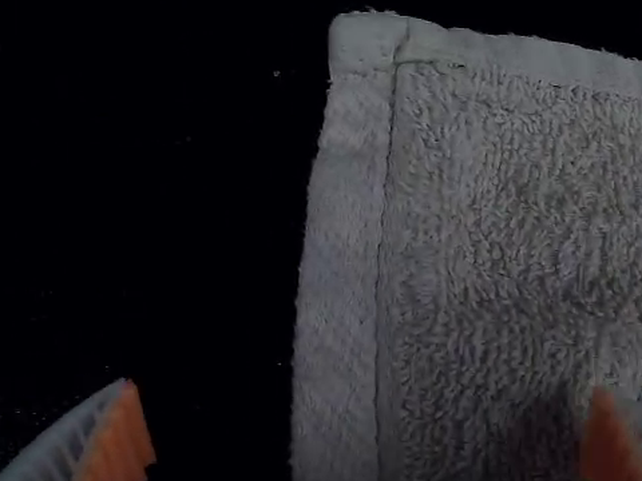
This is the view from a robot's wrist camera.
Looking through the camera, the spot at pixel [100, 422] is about 10.7 cm away.
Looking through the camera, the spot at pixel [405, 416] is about 11.0 cm away.
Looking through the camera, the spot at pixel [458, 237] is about 11.6 cm away.
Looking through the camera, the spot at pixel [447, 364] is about 11.2 cm away.
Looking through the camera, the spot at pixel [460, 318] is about 11.4 cm away.
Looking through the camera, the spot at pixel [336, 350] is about 11.1 cm away.
